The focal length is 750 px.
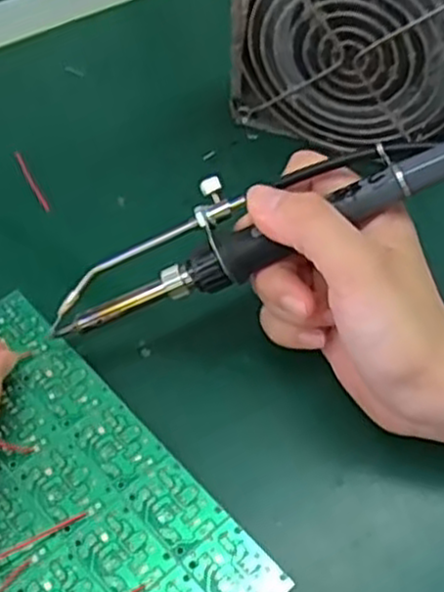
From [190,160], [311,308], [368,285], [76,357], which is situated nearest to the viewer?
[368,285]

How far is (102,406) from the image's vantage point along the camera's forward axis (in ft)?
1.007

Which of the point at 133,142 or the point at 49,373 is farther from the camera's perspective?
the point at 133,142

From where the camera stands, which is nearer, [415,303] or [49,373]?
[415,303]

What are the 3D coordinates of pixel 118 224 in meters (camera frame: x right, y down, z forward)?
(-0.051, -0.035, 0.373)

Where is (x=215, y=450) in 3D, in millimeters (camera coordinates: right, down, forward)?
(-3, 64, 308)

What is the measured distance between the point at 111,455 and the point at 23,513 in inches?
1.52

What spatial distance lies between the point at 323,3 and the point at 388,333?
0.538 ft

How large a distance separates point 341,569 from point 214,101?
260 mm

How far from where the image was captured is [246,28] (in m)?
0.363

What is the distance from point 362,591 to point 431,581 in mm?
28

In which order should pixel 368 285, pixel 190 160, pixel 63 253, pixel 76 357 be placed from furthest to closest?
1. pixel 190 160
2. pixel 63 253
3. pixel 76 357
4. pixel 368 285

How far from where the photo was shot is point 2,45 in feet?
1.480

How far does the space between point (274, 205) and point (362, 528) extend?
0.132 m

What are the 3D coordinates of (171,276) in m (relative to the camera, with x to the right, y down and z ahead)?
(-0.020, -0.008, 0.297)

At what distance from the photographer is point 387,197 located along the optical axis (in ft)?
0.914

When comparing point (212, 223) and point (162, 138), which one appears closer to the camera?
point (212, 223)

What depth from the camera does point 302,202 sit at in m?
0.275

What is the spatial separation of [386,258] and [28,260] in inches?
6.80

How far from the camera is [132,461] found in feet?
0.964

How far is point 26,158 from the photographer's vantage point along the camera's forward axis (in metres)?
0.405

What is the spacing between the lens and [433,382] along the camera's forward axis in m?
0.267

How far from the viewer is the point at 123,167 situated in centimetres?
40.3
